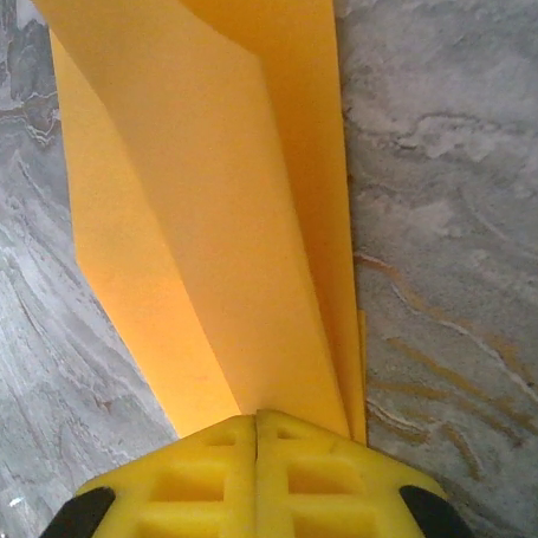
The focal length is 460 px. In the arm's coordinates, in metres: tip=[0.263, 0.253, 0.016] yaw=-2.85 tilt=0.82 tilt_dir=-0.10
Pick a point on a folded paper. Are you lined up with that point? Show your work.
Folded paper: pixel (215, 214)
Where the gripper would land if it went straight down: (269, 430)
Offset right in the image ≈ -0.008 m
Offset up in the image ≈ 0.045 m
Image right, in the arm's axes = (cos(yaw), sin(yaw)) = (cos(-2.85), sin(-2.85)) = (-0.958, -0.287)
Image up, in the arm's axes = (-sin(yaw), cos(yaw)) = (0.287, -0.958)
Move = offset right × image right + offset up × image up = -0.008 × (-0.958, -0.287) + 0.045 × (0.287, -0.958) = (0.021, -0.041) m
New position = tip + move = (0.263, 0.253) + (0.021, -0.041) = (0.284, 0.212) m
Distance to move = √(0.021² + (-0.041)²) = 0.046 m
Lined up (within 0.02 m)? 0.046 ≥ 0.02, so no
